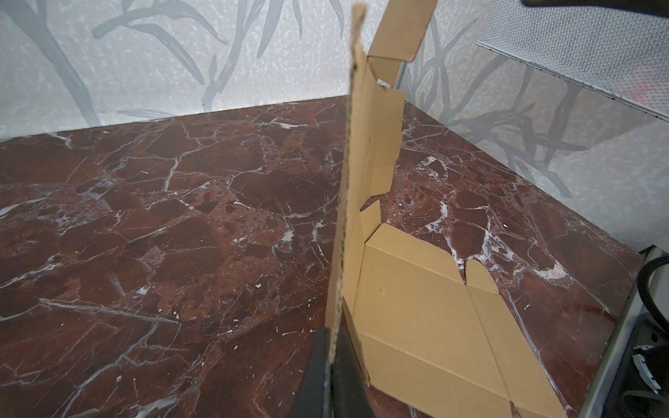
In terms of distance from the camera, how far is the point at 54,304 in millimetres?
241

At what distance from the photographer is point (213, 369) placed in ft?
0.74

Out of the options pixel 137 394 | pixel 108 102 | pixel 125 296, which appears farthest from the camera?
pixel 108 102

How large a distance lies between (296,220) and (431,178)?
0.30 metres

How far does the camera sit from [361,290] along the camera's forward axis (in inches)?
11.54

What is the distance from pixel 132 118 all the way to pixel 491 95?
0.84 meters

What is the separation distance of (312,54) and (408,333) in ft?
2.07

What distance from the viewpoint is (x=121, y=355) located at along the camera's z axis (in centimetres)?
22.2

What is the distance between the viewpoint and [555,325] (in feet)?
1.03

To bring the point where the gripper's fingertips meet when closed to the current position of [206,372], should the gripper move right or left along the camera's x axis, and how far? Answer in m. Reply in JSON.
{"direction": "left", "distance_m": 0.120}

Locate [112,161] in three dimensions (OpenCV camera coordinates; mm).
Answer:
(-359, -70, 382)

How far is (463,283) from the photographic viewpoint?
333mm

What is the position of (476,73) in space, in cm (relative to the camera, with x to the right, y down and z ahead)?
(38.1, -33.5, 62.7)

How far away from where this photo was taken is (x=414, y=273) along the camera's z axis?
32.6 cm

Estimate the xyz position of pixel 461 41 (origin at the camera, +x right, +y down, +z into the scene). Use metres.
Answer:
(0.345, -0.418, 0.633)

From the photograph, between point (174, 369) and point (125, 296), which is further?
point (125, 296)

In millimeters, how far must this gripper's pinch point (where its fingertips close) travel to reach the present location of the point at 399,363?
198

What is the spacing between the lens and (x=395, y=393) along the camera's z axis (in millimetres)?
231

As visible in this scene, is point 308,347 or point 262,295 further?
point 262,295

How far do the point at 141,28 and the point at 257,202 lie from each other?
36.8 centimetres

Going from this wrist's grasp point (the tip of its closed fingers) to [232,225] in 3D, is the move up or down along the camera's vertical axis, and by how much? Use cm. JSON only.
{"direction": "up", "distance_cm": 2.7}

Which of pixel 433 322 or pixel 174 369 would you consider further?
pixel 433 322

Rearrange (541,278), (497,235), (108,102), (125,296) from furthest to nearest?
(108,102), (497,235), (541,278), (125,296)

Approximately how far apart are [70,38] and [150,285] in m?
0.42

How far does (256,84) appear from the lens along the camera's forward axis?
0.58 m

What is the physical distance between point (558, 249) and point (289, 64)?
679 millimetres

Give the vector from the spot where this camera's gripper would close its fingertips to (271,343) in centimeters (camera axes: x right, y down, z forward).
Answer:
(-6.5, 8.3, 15.4)
